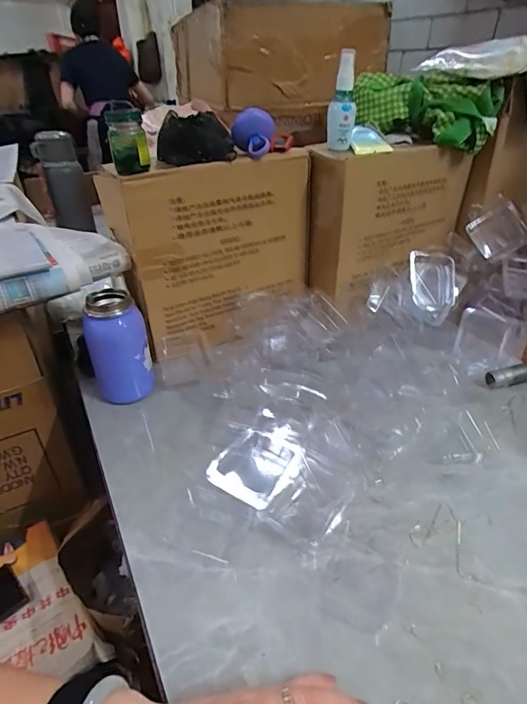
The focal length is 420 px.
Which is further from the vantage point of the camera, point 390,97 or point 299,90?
point 299,90

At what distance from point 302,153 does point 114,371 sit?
1.355 ft

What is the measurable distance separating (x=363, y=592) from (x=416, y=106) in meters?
0.685

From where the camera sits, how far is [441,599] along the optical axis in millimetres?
356

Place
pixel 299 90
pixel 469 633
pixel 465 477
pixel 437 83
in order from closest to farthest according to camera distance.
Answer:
pixel 469 633 → pixel 465 477 → pixel 437 83 → pixel 299 90

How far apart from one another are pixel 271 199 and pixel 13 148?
1.377 metres

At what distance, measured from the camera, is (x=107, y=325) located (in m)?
0.510

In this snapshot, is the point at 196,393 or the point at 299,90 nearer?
the point at 196,393

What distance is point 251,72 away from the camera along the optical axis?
0.798m

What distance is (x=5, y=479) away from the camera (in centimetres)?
69.7

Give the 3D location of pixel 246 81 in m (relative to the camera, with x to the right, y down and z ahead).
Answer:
(-0.031, -0.490, 0.762)

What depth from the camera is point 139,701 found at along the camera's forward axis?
267 mm

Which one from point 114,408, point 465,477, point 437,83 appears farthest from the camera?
point 437,83

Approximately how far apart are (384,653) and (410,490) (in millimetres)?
169

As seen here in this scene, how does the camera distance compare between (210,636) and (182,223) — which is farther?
(182,223)

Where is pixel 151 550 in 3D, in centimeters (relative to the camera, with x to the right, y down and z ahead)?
(-10.6, 18.8, 39.8)

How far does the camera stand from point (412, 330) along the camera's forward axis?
2.146 feet

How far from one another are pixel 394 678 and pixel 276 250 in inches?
21.75

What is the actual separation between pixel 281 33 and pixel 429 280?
58.1 cm

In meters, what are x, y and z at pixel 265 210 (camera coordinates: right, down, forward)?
(0.003, -0.213, 0.632)

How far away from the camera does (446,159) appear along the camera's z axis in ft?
2.206

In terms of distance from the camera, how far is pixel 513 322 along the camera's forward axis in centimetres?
63.8

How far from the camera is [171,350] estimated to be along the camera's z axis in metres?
0.646
